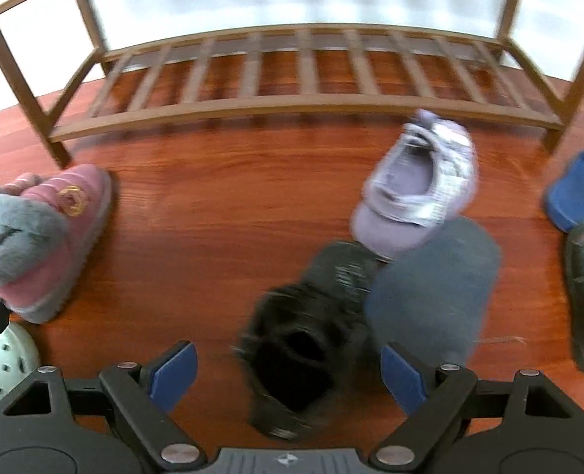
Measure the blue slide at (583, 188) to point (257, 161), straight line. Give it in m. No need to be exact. Approx. 0.41 m.
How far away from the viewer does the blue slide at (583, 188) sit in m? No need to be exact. Approx. 0.35 m.
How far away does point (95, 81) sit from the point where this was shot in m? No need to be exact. Approx. 0.56 m.
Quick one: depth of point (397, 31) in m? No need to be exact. Approx. 0.49 m.
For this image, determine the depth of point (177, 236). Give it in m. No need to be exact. Approx. 0.36 m.
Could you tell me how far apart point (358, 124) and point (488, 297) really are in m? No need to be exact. Approx. 0.27 m.
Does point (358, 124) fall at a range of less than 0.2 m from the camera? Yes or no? No.
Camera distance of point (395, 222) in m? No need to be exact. Approx. 0.31 m.
